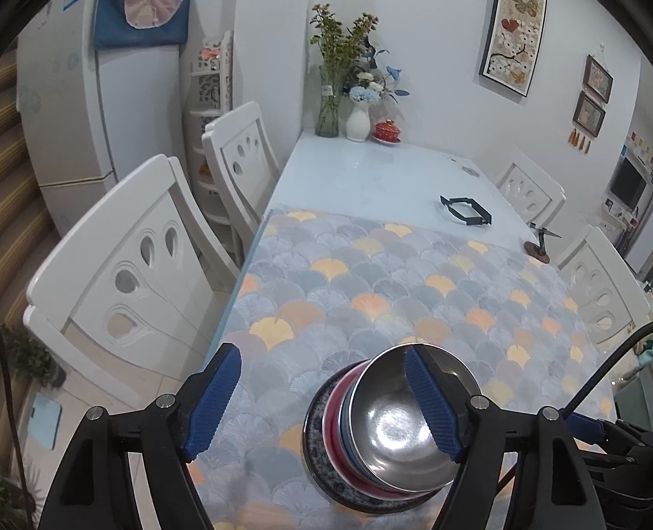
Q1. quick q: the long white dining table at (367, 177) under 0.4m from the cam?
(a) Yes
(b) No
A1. (b)

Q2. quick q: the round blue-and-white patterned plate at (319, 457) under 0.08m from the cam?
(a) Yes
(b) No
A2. (b)

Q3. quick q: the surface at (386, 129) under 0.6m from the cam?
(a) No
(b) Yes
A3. (a)

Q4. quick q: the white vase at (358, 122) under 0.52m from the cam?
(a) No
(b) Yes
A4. (a)

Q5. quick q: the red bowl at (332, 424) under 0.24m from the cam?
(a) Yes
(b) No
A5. (a)

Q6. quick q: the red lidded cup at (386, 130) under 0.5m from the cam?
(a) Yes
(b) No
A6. (b)

